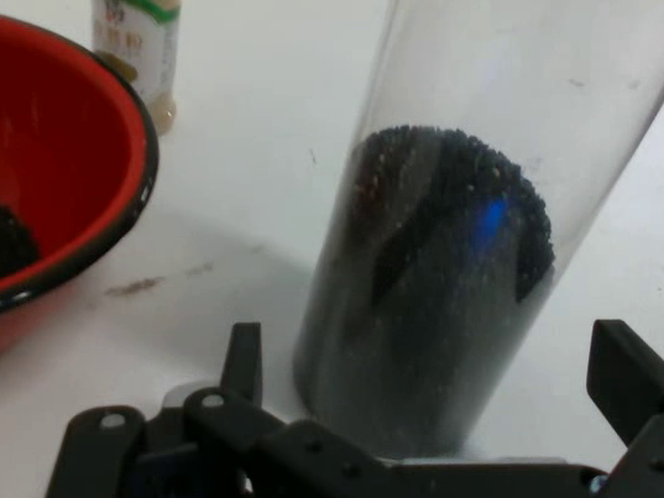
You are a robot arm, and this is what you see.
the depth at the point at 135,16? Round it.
Looks like 11 in.
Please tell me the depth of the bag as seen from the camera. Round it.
I can't tell, because I don't see any bag.
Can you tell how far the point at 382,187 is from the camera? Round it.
Looks like 7 in.
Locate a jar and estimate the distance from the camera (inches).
463,257, 7 in
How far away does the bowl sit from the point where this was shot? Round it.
The depth is 11 in.
